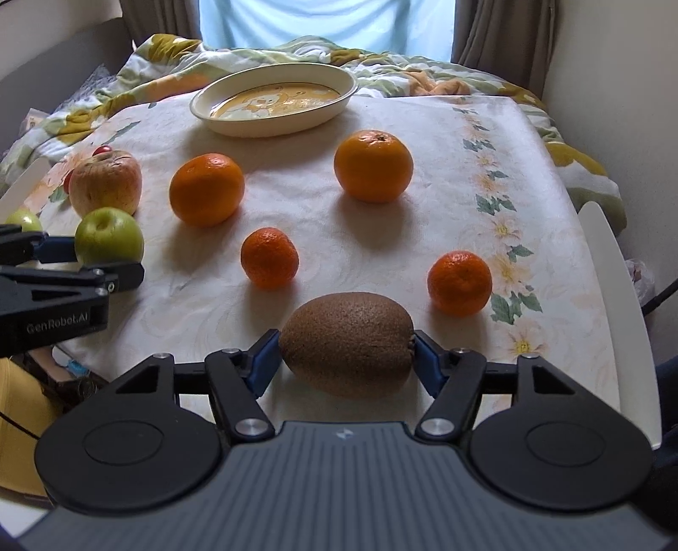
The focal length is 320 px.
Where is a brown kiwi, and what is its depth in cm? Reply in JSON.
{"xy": [344, 343], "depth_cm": 11.2}
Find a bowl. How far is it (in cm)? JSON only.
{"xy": [279, 90], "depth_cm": 36.7}
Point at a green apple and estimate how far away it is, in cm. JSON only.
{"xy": [106, 236], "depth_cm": 15.2}
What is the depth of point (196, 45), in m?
0.846
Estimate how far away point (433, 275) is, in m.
0.166
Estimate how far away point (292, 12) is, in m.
1.167
